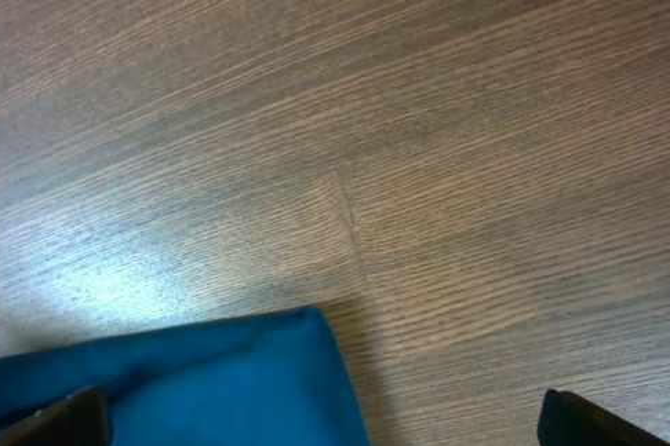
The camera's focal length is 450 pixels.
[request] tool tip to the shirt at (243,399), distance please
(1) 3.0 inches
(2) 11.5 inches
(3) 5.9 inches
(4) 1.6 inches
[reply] 3
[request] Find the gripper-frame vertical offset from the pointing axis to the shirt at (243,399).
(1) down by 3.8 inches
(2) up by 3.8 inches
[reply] 1
